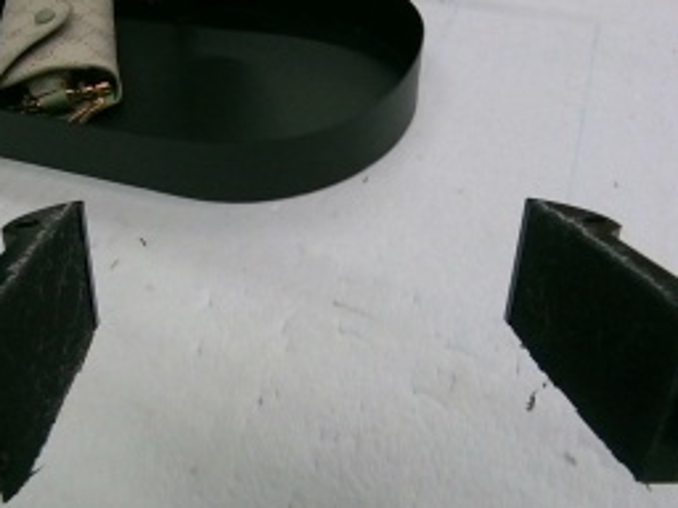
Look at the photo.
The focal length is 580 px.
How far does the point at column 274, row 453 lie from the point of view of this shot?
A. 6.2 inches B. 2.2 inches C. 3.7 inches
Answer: A
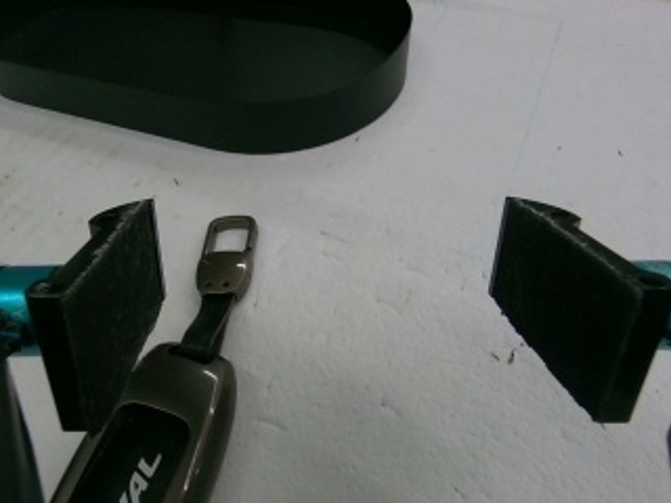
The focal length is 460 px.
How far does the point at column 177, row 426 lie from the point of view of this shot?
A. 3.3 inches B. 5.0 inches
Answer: B
